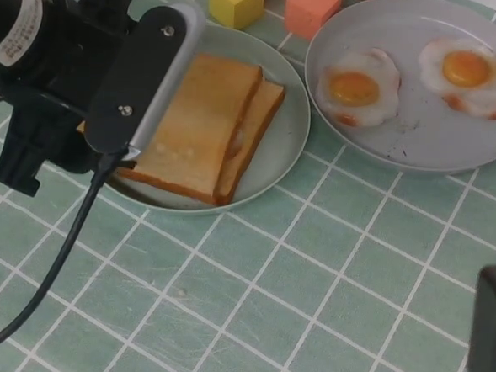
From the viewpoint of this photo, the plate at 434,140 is 59.9 centimeters away.
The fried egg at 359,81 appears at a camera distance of 62.5 centimeters.
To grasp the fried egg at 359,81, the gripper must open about 7.1 centimeters.
